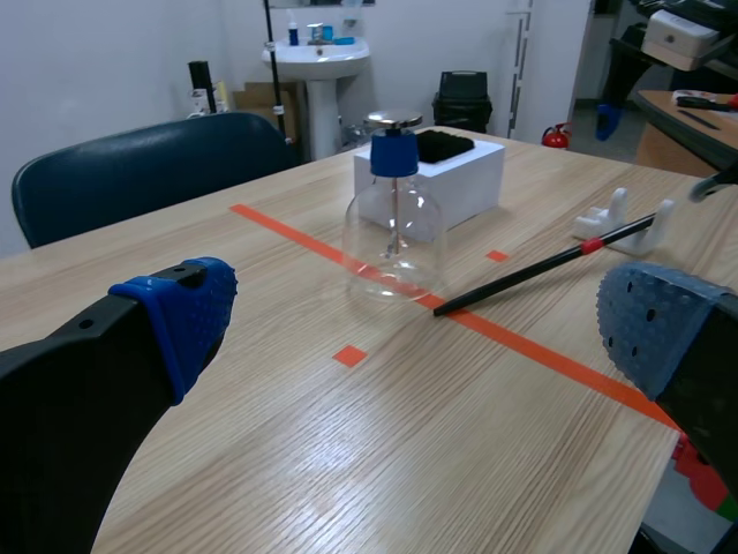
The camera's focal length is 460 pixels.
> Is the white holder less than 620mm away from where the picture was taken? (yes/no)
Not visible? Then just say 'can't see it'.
yes
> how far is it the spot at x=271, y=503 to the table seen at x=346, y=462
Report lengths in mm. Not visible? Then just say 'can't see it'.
47mm
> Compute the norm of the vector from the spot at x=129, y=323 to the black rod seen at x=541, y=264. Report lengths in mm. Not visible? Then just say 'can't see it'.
400mm
